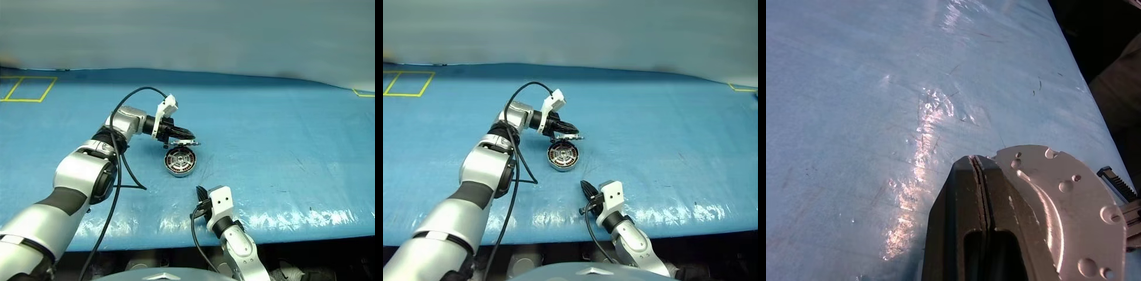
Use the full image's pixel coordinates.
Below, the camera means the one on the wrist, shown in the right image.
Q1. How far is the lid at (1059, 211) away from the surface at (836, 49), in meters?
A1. about 0.251 m

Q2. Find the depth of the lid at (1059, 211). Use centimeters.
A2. about 9.7 cm

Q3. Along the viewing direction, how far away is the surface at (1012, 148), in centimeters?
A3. about 12.5 cm

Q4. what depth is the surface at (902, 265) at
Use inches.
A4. about 5.5 in

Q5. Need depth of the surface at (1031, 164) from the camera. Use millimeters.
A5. about 115 mm

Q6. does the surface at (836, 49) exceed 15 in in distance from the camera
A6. no

